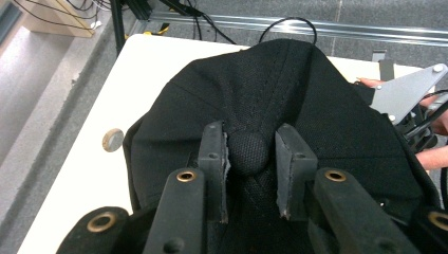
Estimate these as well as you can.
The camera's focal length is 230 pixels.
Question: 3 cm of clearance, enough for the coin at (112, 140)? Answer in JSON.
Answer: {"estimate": false}

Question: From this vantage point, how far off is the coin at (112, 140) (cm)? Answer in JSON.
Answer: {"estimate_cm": 45.2}

